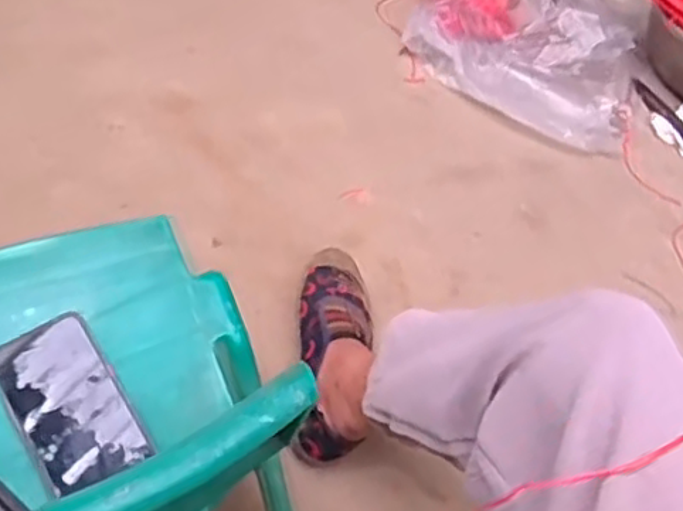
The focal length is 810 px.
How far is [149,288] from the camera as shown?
66.9 centimetres

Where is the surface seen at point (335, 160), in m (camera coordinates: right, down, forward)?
(-0.009, -0.133, 1.135)

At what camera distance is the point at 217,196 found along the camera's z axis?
1.045 m

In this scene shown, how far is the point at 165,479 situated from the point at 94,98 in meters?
0.916

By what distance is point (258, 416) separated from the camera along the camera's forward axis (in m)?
0.365

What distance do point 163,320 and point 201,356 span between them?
0.145 ft

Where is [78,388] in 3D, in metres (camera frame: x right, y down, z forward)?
(-0.194, 0.098, 0.602)

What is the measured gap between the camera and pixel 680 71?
1.229 meters

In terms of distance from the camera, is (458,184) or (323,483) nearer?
(323,483)

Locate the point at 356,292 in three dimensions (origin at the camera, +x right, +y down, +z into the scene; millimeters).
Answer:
(17, 42, 940)

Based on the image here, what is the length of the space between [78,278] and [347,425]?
30.0 cm

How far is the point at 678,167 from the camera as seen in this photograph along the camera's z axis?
1150 mm

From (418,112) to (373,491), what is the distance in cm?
55.8

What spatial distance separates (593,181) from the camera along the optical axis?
1.102 m

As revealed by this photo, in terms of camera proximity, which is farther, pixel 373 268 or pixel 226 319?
pixel 373 268

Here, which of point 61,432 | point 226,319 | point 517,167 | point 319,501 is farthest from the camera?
point 517,167

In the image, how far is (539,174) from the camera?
1099mm

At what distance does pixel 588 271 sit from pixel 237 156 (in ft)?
1.643

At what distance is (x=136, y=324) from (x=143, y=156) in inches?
19.68

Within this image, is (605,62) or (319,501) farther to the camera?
(605,62)

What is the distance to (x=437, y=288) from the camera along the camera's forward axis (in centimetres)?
100.8

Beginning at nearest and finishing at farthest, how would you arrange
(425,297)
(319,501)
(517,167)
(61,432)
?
(61,432) < (319,501) < (425,297) < (517,167)

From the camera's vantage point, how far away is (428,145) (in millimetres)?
1124
